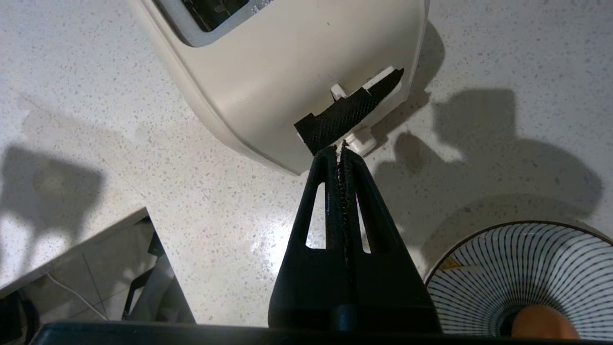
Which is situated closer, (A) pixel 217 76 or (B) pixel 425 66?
(A) pixel 217 76

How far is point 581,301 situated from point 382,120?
205 millimetres

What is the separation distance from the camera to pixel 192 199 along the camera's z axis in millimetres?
299

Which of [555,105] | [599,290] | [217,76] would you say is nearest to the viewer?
[217,76]

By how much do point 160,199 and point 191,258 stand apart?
0.220ft

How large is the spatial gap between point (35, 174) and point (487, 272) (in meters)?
0.453

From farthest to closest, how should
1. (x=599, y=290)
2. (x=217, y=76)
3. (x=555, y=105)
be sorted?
(x=555, y=105) > (x=599, y=290) > (x=217, y=76)

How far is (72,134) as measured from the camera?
32.8 cm

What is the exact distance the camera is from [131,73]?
1.046ft

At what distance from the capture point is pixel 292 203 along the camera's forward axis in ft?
0.926

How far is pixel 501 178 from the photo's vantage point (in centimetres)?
27.1

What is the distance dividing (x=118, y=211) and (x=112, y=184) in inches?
1.10

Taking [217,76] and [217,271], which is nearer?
[217,76]

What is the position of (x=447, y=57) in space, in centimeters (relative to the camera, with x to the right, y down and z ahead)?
(13.3, -10.8, 29.1)

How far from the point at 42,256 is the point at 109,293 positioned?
98.3cm

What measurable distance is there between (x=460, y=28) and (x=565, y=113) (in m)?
0.120

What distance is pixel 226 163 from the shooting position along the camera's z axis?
29.4cm

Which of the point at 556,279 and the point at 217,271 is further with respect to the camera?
the point at 217,271

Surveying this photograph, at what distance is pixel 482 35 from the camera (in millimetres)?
287

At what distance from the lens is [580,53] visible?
10.63 inches

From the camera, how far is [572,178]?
10.22 inches

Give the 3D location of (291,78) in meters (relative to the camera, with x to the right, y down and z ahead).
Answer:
(-0.007, -0.042, 0.138)

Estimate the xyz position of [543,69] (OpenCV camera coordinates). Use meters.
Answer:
(0.213, -0.092, 0.275)
